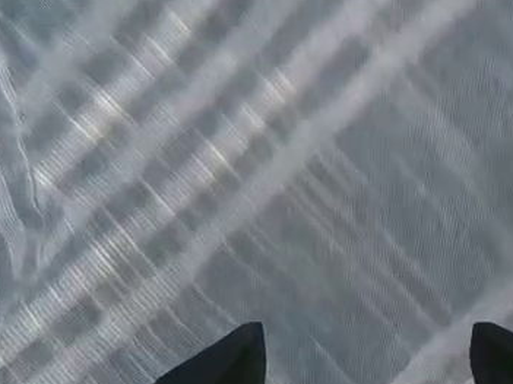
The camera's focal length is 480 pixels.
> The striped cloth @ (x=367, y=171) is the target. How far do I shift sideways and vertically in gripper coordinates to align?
Right by 0.3 cm, then up by 3.3 cm.
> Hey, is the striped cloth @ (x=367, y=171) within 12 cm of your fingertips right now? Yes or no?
Yes.
